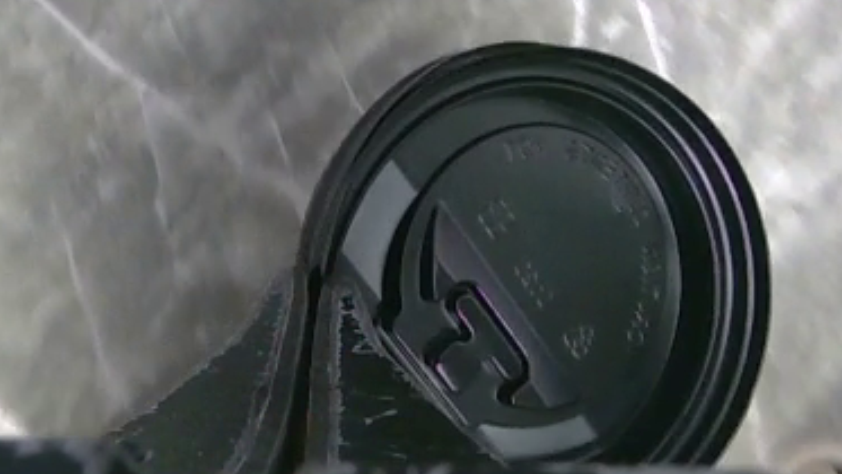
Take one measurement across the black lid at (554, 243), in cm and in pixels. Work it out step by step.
Real size: about 9.1 cm
Endpoints: (398, 87), (736, 426)
Size in the image = sqrt((736 - 398)^2 + (426 - 87)^2) = 479 px
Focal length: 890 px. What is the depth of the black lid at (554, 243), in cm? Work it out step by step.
Distance from the camera = focal length * real size / size in the image = 890 * 9.1 / 479 = 16.9 cm
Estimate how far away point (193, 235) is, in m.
0.228
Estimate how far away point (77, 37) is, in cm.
21.8
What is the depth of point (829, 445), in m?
0.293
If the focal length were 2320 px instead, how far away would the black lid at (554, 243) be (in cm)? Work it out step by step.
Distance from the camera = focal length * real size / size in the image = 2320 * 9.1 / 479 = 44.1 cm
